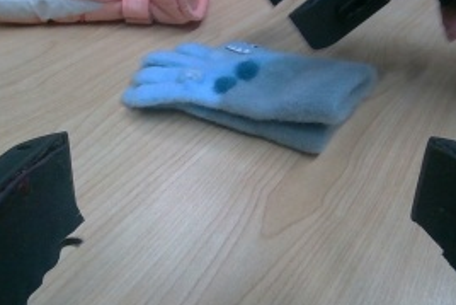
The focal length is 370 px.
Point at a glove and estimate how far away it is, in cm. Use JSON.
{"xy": [283, 97], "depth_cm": 19.3}
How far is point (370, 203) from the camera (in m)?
0.17
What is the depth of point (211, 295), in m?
0.14
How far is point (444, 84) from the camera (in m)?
0.25
